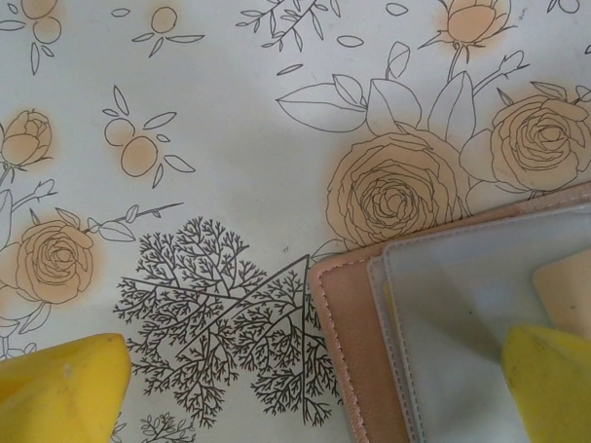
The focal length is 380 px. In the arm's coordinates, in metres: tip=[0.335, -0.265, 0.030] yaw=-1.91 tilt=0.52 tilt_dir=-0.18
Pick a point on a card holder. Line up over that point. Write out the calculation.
Card holder: pixel (451, 289)
Spot straight below the gripper: (319, 335)
Gap right in the image ≈ 0.036 m
Gap up in the image ≈ 0.014 m
Image right, in the arm's axes = (cos(yaw), sin(yaw)) = (cos(-1.91), sin(-1.91)) = (-0.333, -0.943)
Image up, in the arm's axes = (-sin(yaw), cos(yaw)) = (0.943, -0.333)
Move = gap right · image right + gap up · image up = 0.036 · (-0.333, -0.943) + 0.014 · (0.943, -0.333) = (0.001, -0.039) m
Goal = tip + move = (0.335, -0.265) + (0.001, -0.039) = (0.336, -0.304) m
Length of the move = √(0.001² + (-0.039)²) = 0.039 m
Lined up before moving (within 0.02 m)? 0.039 ≥ 0.02, so no
